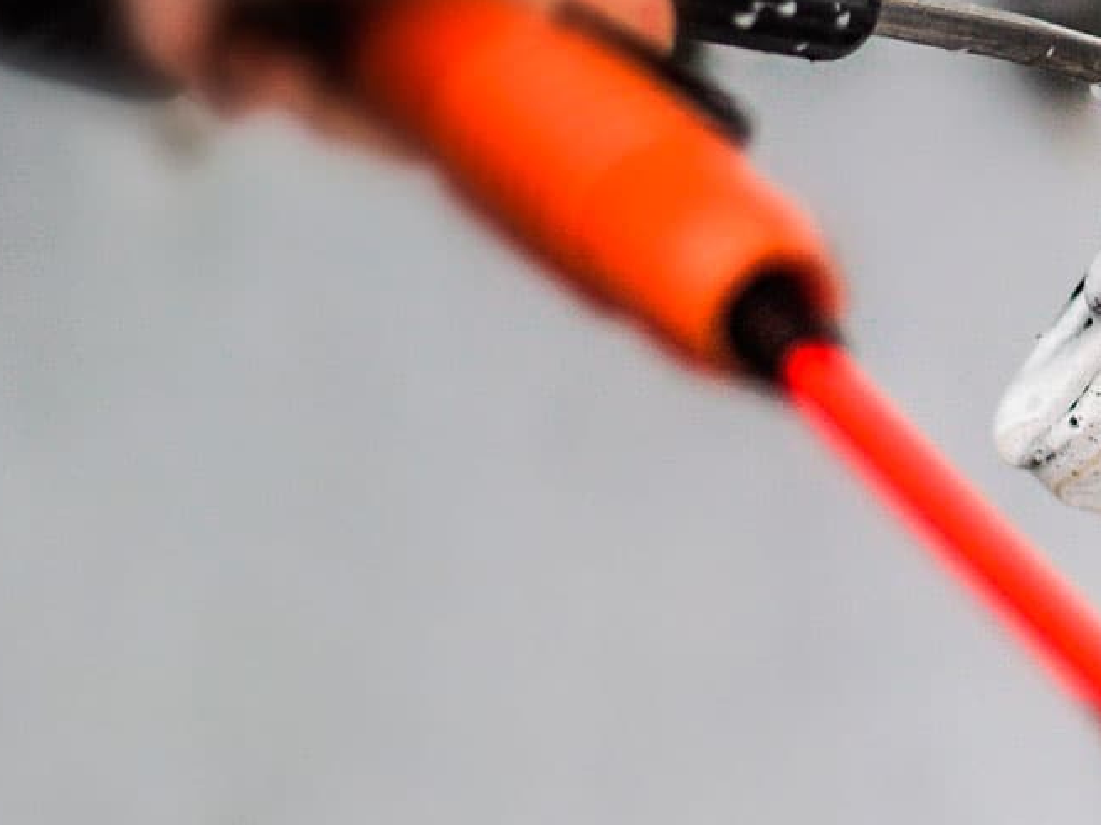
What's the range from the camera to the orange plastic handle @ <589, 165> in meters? ~0.998 meters
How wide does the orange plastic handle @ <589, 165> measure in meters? ~0.055 meters
